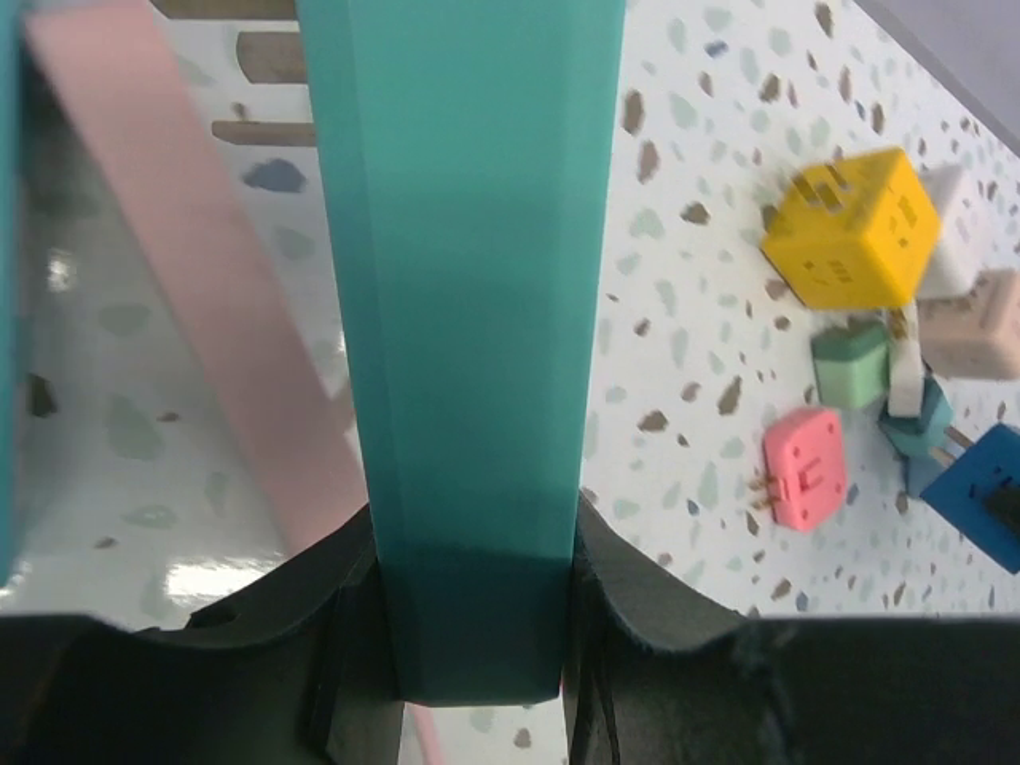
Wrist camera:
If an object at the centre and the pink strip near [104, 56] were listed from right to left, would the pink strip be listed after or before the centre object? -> after
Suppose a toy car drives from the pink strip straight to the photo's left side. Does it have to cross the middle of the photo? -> no
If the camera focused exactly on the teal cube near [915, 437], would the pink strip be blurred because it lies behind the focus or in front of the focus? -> in front of the focus
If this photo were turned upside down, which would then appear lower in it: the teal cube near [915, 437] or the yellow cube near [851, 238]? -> the yellow cube
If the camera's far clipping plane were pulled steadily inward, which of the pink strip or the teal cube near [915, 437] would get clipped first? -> the teal cube
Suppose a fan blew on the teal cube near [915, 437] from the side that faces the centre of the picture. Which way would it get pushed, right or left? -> right
